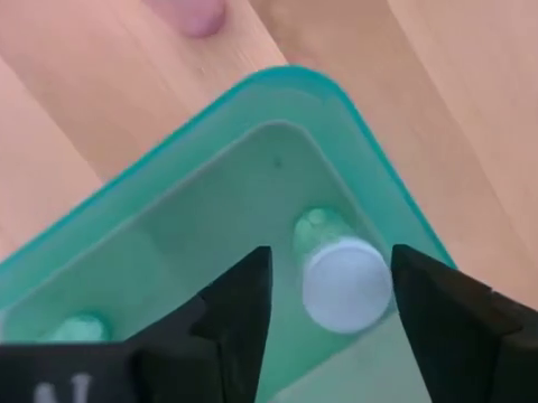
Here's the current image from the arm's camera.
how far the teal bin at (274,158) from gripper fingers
0.065 m

